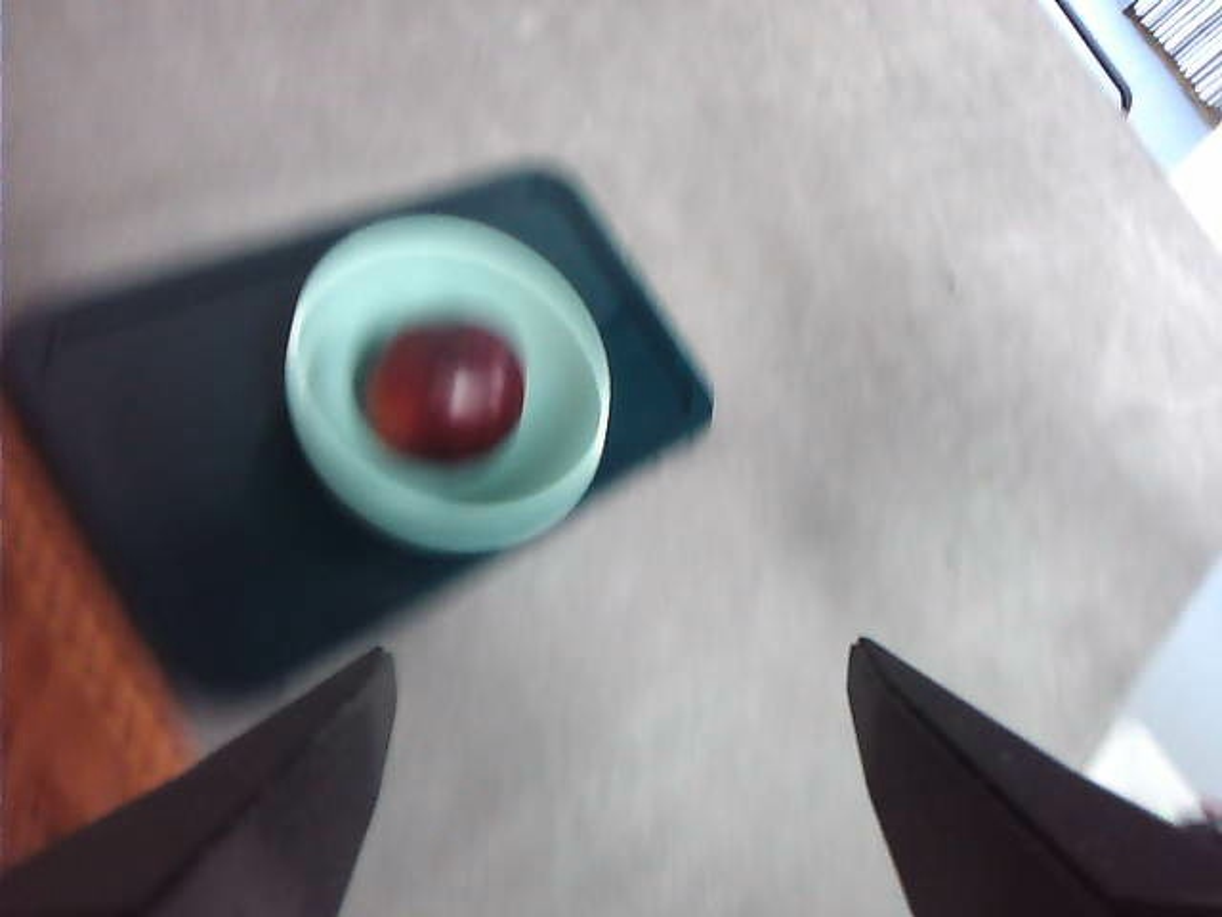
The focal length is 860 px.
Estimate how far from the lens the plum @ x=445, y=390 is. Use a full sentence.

From the lens, the plum @ x=445, y=390 is about 0.327 m away.

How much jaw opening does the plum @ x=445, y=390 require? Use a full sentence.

A grasp on the plum @ x=445, y=390 requires a jaw opening of about 0.061 m.

